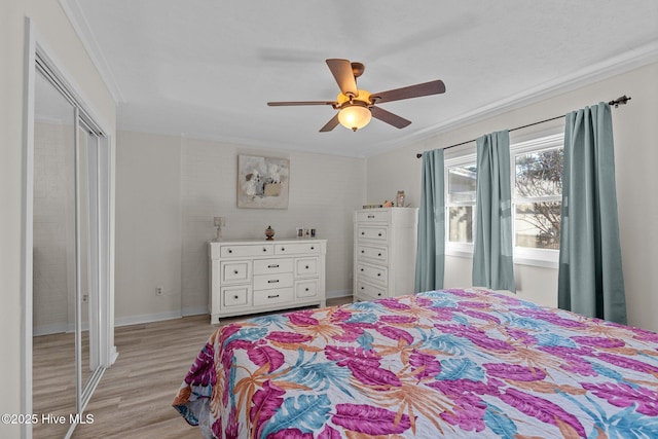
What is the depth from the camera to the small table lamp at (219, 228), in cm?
410.5
